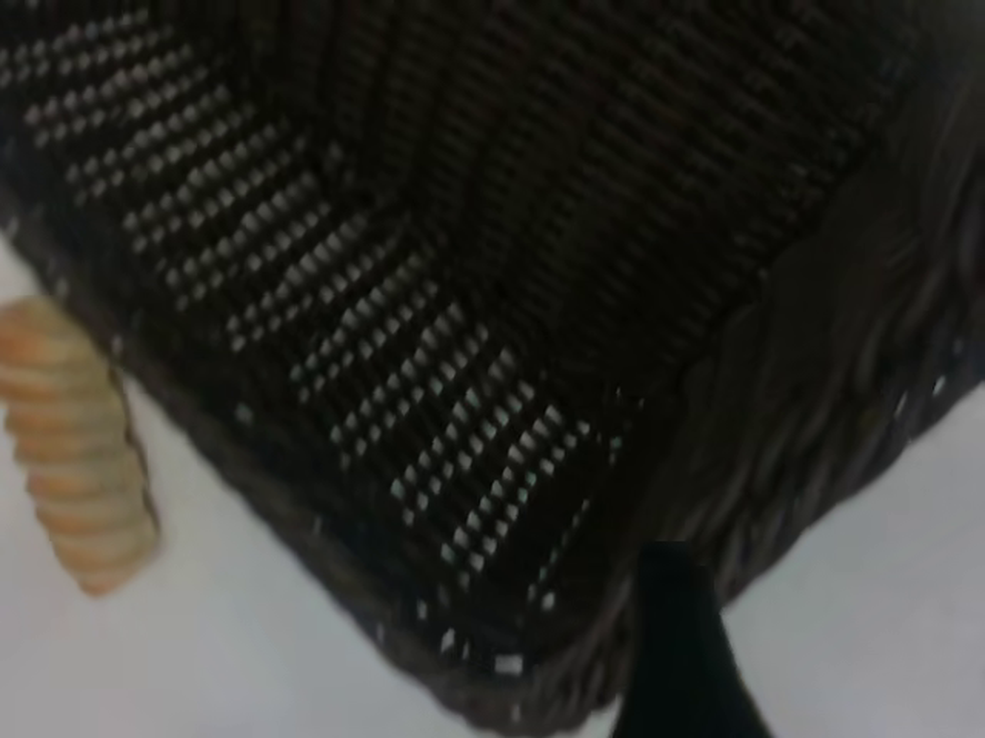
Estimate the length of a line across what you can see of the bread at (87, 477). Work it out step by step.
True size ~ 14.7 cm
Edges: (28, 297), (121, 582)
Size in the image = sqrt((121 - 28)**2 + (582 - 297)**2) = 300 px
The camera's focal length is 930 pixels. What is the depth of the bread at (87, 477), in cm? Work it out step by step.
Distance = focal length * true size / size in the image = 930 * 14.7 / 300 = 45.6 cm
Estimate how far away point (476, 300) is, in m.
0.292
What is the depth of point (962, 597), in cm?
24.5
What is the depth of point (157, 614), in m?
0.515
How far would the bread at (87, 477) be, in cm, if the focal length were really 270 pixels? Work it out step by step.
Distance = focal length * true size / size in the image = 270 * 14.7 / 300 = 13.2 cm
